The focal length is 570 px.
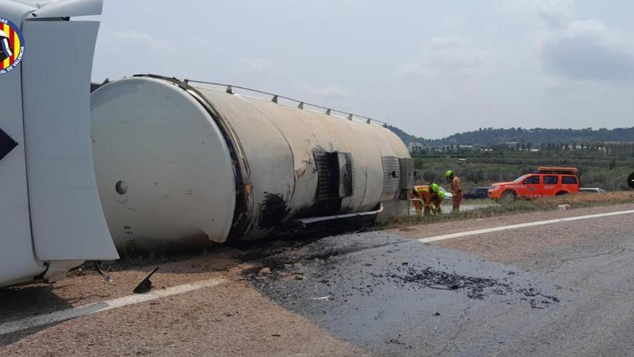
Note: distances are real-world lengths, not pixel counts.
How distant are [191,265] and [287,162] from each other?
6.92ft

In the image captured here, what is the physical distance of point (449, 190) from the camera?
37059 millimetres

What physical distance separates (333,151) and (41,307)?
5.39 metres

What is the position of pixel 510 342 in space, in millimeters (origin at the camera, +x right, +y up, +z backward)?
(1589, -1341, -4657)

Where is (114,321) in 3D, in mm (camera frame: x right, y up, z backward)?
(-1638, -1157, -4599)

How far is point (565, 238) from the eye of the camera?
928cm

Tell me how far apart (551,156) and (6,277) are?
72040 mm

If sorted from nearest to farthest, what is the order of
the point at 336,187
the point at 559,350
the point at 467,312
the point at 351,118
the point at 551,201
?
the point at 559,350
the point at 467,312
the point at 336,187
the point at 351,118
the point at 551,201

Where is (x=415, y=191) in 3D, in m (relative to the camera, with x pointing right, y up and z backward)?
(2.64, -0.34, -15.25)

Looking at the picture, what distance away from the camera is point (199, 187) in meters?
6.77

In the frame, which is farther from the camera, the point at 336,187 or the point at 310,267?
the point at 336,187

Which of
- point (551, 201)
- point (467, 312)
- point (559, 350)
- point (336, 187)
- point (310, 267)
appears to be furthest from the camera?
point (551, 201)

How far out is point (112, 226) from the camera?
7119 millimetres

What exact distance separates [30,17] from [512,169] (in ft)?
176

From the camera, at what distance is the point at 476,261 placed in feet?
24.3

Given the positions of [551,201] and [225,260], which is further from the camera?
[551,201]

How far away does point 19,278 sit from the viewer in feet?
15.1

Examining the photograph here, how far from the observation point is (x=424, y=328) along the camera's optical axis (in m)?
4.92

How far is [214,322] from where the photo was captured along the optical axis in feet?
15.5

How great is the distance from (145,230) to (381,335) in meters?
3.61

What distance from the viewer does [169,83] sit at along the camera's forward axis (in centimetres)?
721

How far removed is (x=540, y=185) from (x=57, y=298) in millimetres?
25821

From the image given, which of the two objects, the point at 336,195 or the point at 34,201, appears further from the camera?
the point at 336,195
